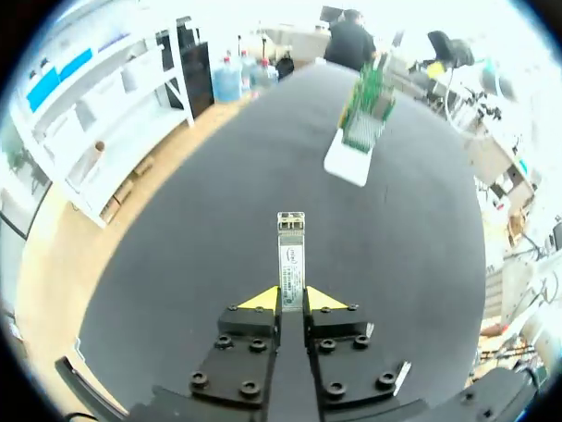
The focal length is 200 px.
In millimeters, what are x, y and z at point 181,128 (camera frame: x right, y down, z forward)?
(-913, -753, 1493)

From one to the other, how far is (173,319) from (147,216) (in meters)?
0.162

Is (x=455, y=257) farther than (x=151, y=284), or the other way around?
(x=455, y=257)

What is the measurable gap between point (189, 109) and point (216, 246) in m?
1.617

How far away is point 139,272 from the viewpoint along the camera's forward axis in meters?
0.211

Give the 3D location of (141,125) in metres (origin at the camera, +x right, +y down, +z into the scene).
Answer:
(-1.220, -0.744, 1.250)

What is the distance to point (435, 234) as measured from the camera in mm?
277

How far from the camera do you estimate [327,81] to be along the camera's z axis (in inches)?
21.07

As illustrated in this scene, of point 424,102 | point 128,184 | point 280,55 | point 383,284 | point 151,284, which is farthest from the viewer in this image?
point 280,55

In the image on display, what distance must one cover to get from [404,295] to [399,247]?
0.253ft

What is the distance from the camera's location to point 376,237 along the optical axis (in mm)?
267

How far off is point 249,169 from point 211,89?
1.756m

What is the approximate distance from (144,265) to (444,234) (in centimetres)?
51.5

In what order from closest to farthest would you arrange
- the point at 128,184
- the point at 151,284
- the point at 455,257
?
the point at 151,284, the point at 455,257, the point at 128,184

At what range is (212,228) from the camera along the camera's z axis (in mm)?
257

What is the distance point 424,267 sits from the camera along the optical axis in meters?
0.244

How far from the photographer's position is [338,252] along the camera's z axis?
0.827 ft

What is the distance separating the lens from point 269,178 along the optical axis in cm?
30.6

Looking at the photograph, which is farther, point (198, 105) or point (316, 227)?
point (198, 105)

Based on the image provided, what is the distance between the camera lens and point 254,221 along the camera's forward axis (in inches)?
10.52

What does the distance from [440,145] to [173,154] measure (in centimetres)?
163.5

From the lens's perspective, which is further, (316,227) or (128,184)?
(128,184)

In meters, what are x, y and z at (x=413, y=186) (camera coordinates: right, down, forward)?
(0.270, -0.052, 0.329)
